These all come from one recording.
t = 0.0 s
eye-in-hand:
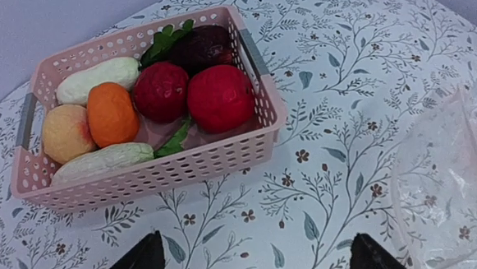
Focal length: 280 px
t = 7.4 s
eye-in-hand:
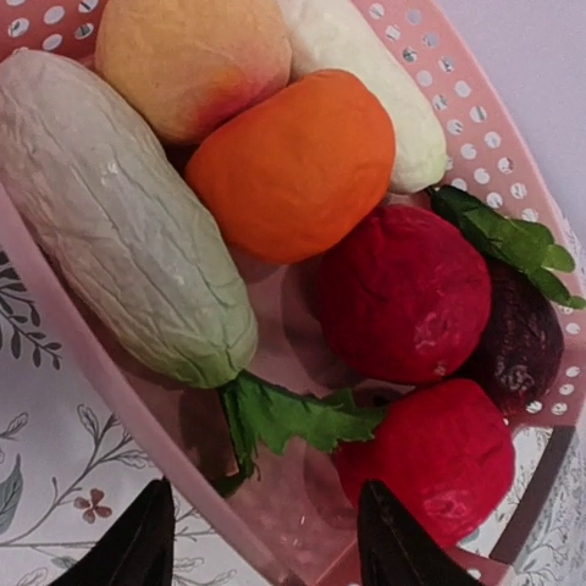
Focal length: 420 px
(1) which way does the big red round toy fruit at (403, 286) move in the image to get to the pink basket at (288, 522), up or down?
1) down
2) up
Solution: 1
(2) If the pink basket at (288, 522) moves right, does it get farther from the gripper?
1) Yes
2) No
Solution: 1
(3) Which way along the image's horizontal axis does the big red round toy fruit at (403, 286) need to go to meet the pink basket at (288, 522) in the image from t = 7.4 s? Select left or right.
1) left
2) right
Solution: 1
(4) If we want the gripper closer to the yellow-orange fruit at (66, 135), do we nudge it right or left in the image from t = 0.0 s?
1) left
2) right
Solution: 1
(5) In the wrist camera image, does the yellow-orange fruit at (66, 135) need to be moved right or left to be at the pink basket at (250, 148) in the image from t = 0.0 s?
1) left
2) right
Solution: 2
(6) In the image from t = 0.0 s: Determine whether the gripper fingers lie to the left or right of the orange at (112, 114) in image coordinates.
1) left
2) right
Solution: 2
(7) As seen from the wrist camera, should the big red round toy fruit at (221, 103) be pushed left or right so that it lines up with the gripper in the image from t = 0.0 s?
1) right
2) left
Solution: 1
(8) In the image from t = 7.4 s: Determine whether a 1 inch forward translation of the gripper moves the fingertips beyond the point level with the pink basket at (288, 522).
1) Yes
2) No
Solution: 2
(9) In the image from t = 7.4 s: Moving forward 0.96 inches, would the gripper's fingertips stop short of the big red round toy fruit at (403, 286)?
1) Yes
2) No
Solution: 1
